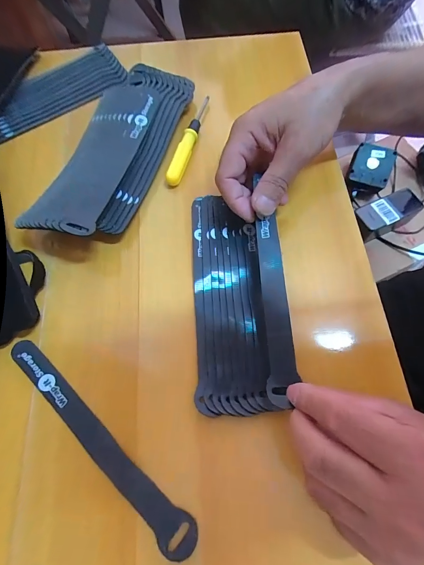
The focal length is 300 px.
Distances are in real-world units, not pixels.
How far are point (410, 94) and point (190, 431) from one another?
0.347 metres

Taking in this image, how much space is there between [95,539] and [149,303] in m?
0.168

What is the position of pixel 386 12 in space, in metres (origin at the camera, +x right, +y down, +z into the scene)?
(0.335, -0.520, 0.573)

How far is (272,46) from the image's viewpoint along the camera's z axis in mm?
602

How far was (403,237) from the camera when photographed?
592mm

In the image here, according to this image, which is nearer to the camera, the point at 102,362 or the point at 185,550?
the point at 185,550

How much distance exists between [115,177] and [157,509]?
0.915ft

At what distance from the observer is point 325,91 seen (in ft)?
0.753

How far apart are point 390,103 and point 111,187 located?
26.6cm

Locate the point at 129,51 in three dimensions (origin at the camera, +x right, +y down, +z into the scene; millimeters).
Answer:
(-114, -319, 409)

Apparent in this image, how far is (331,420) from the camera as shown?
176mm

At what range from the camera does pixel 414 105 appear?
277mm

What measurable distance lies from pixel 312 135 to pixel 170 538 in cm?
31.1

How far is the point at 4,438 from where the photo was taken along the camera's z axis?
0.833 ft

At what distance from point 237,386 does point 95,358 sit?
12.2cm

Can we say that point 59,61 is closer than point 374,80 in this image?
No

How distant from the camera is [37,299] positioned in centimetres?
27.1

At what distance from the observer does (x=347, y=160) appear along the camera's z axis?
63.9 centimetres

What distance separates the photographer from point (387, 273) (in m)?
0.573

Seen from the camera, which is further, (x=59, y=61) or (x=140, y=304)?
(x=59, y=61)

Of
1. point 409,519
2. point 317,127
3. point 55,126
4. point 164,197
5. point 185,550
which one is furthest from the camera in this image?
point 55,126

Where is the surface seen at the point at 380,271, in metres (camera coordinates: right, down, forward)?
(0.323, -0.021, 0.574)

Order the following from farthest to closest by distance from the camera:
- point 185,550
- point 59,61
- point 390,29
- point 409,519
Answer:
point 390,29 > point 59,61 > point 185,550 > point 409,519
